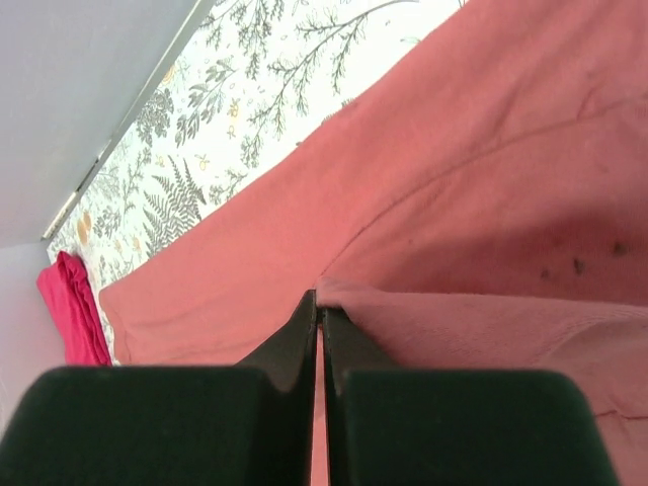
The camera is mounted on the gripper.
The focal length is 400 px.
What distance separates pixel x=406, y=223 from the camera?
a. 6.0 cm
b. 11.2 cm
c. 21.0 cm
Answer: c
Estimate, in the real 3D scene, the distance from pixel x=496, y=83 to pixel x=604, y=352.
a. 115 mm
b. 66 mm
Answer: a
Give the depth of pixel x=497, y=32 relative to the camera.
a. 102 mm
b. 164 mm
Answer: b
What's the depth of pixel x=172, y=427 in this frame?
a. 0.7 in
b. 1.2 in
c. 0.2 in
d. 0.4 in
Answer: b
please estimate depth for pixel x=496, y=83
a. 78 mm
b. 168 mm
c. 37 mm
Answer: b
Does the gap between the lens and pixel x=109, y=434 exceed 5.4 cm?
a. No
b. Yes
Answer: a
